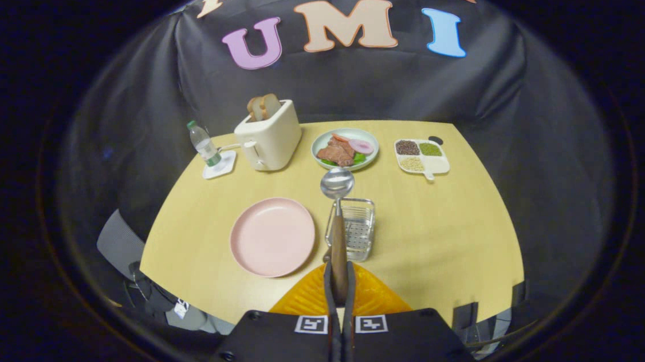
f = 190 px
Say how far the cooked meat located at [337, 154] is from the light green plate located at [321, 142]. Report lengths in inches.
approx. 4.8 inches
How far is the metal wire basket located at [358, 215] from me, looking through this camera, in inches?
approx. 14.8 inches
